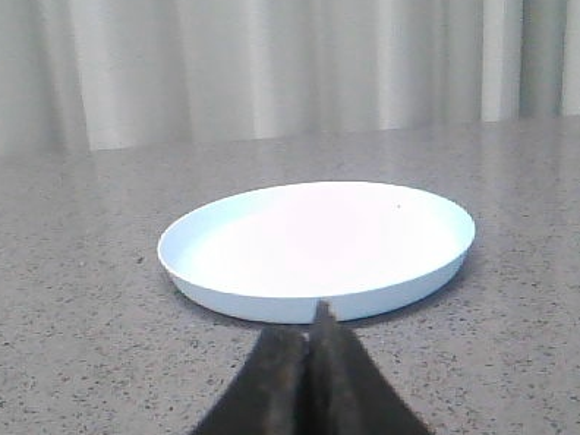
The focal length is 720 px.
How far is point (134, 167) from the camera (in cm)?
67.3
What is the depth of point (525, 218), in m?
0.48
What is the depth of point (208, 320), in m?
0.37
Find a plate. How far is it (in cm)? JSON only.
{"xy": [320, 249], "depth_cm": 44.7}
